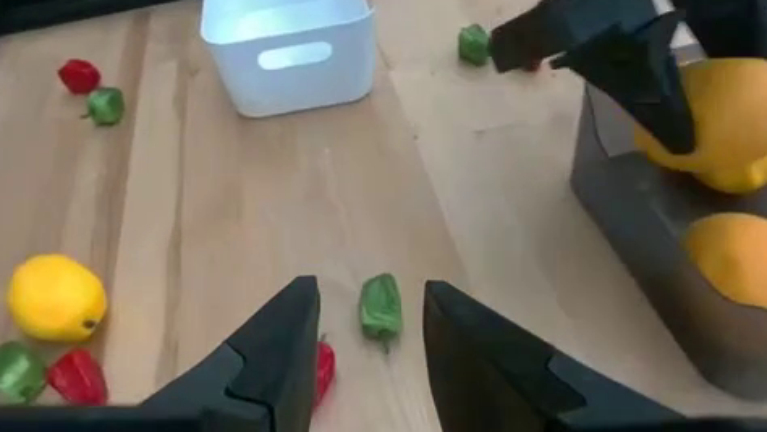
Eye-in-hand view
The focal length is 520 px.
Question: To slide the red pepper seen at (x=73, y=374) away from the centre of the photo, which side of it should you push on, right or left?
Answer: right

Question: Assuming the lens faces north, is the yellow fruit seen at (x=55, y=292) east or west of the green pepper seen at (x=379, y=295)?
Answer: west

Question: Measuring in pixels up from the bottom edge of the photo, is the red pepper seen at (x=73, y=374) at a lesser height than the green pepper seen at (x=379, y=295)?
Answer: yes

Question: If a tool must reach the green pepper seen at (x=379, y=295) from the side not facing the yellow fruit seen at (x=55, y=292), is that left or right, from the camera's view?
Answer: right

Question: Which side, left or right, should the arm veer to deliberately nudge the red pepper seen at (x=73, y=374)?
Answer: left

